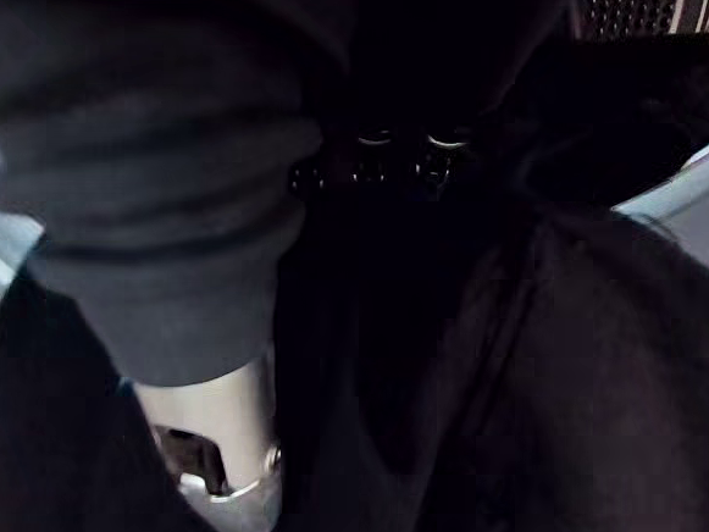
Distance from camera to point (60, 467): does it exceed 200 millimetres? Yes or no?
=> no
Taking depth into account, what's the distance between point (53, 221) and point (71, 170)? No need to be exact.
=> 11 millimetres
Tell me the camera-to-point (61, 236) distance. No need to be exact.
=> 63 millimetres
